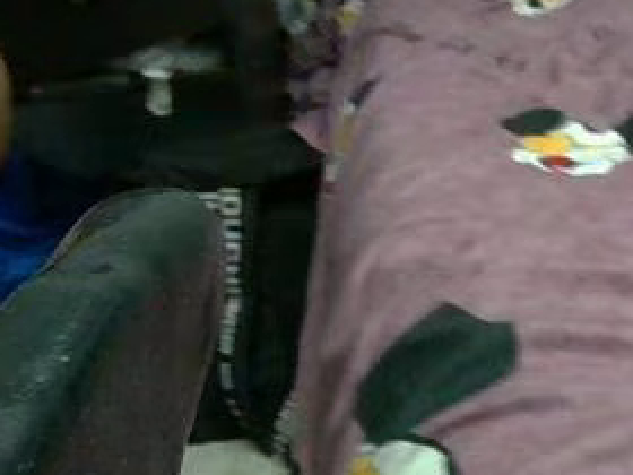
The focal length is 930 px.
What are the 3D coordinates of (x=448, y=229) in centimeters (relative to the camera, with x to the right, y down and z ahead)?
(8.4, -0.6, 58.1)

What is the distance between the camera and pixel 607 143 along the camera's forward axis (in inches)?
26.64

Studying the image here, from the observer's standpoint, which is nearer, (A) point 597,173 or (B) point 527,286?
(B) point 527,286

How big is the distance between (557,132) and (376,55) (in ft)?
1.069

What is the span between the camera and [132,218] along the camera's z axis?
93mm

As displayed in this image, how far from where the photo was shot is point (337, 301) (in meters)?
0.615

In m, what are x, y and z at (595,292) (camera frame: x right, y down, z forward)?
(0.145, 0.029, 0.467)

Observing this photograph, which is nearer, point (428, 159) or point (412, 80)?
point (428, 159)

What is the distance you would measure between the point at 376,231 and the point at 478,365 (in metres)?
0.196

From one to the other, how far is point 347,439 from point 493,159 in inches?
10.71

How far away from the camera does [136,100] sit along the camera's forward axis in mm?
1099

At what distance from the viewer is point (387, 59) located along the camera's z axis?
37.26 inches

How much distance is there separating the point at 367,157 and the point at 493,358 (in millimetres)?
350

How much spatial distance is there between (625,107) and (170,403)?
0.707 meters

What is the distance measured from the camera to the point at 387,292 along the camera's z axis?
54.6 centimetres

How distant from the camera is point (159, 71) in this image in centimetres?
108.2

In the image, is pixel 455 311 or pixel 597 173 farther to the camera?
pixel 597 173

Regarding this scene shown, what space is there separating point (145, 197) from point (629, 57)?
81.1 cm

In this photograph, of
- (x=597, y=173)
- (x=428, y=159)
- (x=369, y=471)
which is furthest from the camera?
(x=428, y=159)

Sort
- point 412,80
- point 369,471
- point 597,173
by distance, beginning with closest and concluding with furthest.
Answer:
point 369,471 → point 597,173 → point 412,80

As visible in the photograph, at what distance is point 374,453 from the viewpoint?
44.7 cm

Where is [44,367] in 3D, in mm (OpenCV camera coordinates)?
(-19, 9, 68)

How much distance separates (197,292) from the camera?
95 mm
